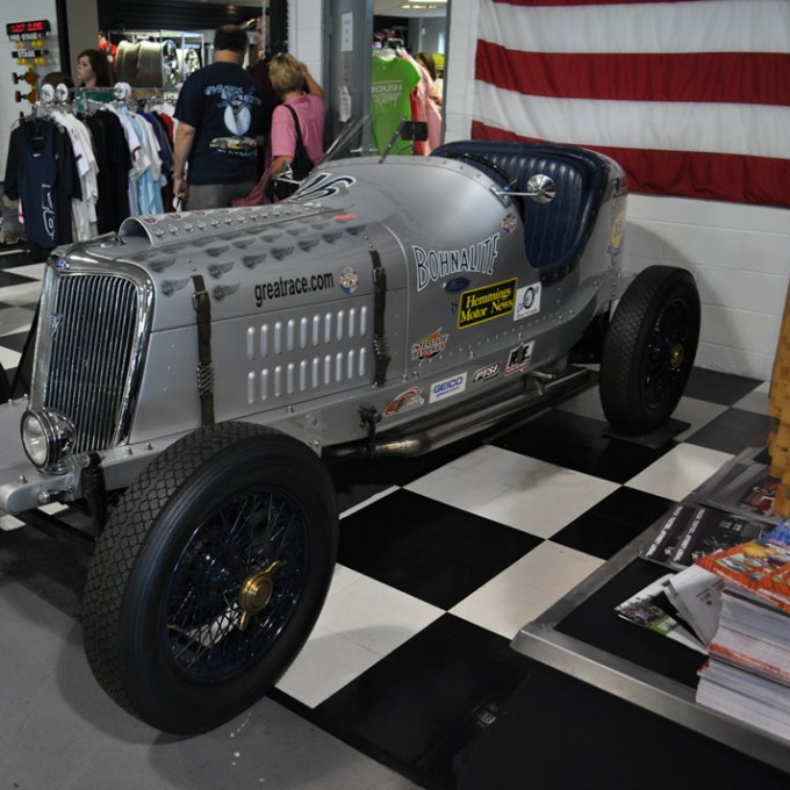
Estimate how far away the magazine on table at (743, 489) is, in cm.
173.7
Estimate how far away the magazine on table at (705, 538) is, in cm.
159.1
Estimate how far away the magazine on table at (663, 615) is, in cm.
140.9
